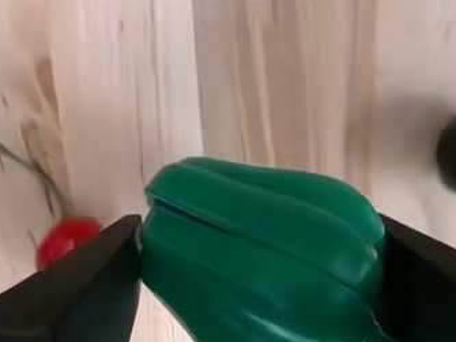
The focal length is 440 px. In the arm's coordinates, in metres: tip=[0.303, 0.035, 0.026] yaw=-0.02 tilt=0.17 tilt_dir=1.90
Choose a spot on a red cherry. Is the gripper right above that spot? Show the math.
Red cherry: at (76, 229)
Spot straight below the gripper: (259, 232)
Offset right in the picture ≈ -0.053 m
Offset up in the picture ≈ -0.008 m
Picture right, in the arm's axes = (cos(yaw), sin(yaw)) = (cos(-0.02), sin(-0.02)) = (1.000, -0.020)
Picture up, in the arm's axes = (-sin(yaw), cos(yaw)) = (0.020, 1.000)
Move = offset right · picture right + offset up · picture up = -0.053 · (1.000, -0.020) + (-0.008) · (0.020, 1.000) = (-0.053, -0.007) m
New position = tip + move = (0.303, 0.035) + (-0.053, -0.007) = (0.250, 0.028) m
Length of the move = √((-0.053)² + (-0.007)²) = 0.053 m
Lined up (within 0.02 m)? 0.053 ≥ 0.02, so no
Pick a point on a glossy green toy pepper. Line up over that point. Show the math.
Glossy green toy pepper: at (264, 236)
Spot straight below the gripper: (259, 232)
Offset right in the picture ≈ 0.001 m
Offset up in the picture ≈ 0.008 m
Picture right, in the arm's axes = (cos(yaw), sin(yaw)) = (cos(-0.02), sin(-0.02)) = (1.000, -0.020)
Picture up, in the arm's axes = (-sin(yaw), cos(yaw)) = (0.020, 1.000)
Move = offset right · picture right + offset up · picture up = 0.001 · (1.000, -0.020) + 0.008 · (0.020, 1.000) = (0.001, 0.008) m
New position = tip + move = (0.303, 0.035) + (0.001, 0.008) = (0.304, 0.043) m
Length of the move = √(0.001² + 0.008²) = 0.008 m
Already lined up (within 0.02 m)? 0.008 < 0.02, so yes
